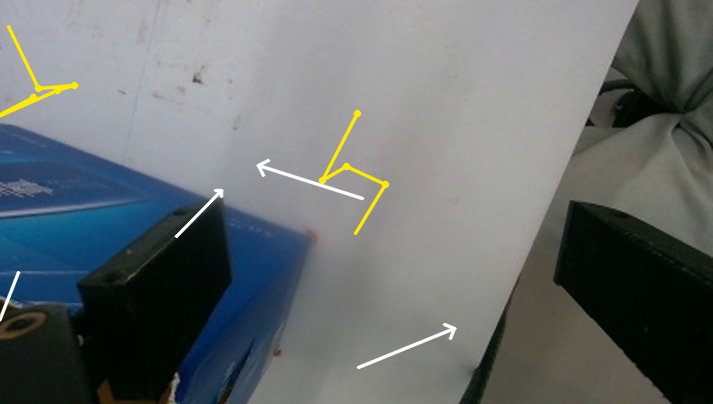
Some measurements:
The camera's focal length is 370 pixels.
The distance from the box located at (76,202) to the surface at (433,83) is 21.4 cm.
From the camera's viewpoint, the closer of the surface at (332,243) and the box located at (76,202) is the box located at (76,202).
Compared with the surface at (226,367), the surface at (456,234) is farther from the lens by 10.6 cm.
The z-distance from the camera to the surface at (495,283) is 25.5 cm.
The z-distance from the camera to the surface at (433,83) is 23.9 cm.
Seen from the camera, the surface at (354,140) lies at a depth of 24.9 cm.
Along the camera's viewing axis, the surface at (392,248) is 25.7 cm out.
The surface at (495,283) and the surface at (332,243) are 11.8 cm apart.
